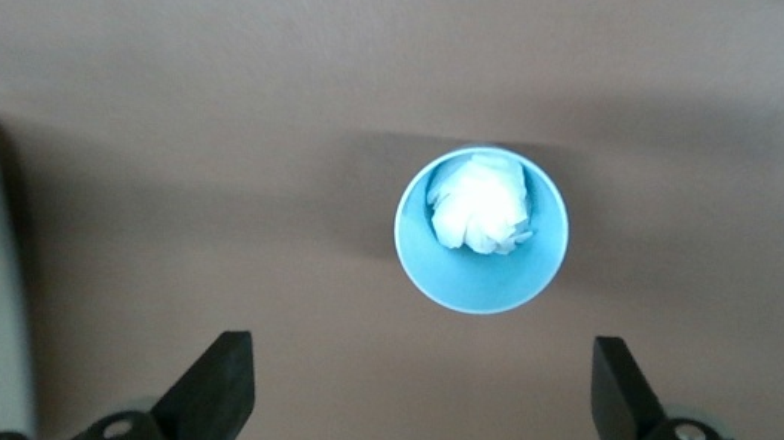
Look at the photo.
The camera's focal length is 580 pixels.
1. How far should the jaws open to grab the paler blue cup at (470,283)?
80 millimetres.
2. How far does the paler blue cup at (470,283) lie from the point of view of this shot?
290 millimetres.
